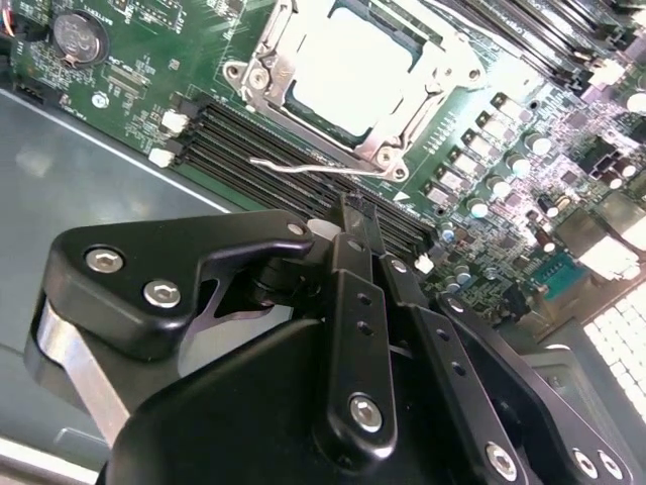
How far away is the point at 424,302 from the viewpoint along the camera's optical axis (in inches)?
4.51

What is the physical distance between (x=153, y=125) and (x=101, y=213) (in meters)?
0.059

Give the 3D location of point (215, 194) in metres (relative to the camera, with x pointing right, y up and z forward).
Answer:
(-0.058, 0.024, 0.217)

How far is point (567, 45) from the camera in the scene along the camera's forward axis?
16.5 centimetres

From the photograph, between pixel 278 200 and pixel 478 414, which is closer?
pixel 478 414

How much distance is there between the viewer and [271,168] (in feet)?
0.674

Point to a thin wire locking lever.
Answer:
(304, 169)

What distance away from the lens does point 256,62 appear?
0.578 ft

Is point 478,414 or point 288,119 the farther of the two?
point 288,119

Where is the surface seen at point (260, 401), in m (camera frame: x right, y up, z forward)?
(-0.010, -0.027, 0.066)

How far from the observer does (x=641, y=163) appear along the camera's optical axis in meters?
0.191

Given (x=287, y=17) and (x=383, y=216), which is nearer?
(x=287, y=17)

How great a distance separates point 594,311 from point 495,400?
0.445 ft

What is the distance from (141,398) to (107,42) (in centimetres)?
17.7

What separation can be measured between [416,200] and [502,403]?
0.128 metres

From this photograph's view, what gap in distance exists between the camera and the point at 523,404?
9.6 cm

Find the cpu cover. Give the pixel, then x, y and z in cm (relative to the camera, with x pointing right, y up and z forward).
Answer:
(420, 95), at (4.4, 6.4, 17.7)

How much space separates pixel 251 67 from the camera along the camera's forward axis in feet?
0.583

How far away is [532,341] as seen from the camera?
0.223 metres
